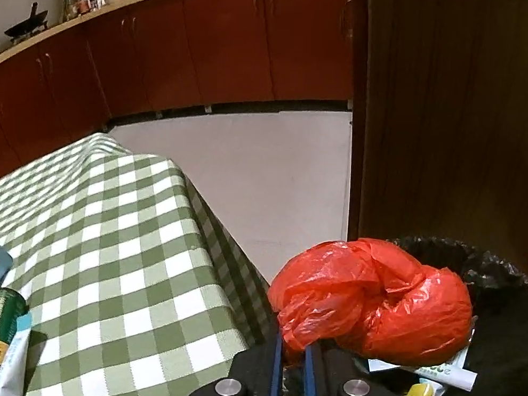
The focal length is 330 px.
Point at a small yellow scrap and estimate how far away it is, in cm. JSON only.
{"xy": [419, 392], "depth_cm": 23.0}
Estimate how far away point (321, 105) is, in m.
1.625
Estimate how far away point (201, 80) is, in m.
1.507
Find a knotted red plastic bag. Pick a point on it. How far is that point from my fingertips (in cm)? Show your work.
Where the fingertips would meet: at (295, 331), depth ~ 13.1 cm
Knotted red plastic bag: at (372, 307), depth ~ 11.4 cm
Ahead = object depth - fingertip depth = 11.4 - 13.1 = -1.7 cm
Right of the fingertips ~ 2.7 cm
Down from the fingertips ~ -1.3 cm
Straight-line distance = sqrt(ahead**2 + right**2 + down**2) = sqrt((-1.7)**2 + 2.7**2 + (-1.3)**2) = 3.4 cm
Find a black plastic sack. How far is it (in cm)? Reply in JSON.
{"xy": [507, 325], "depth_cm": 24.1}
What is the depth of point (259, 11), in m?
1.209
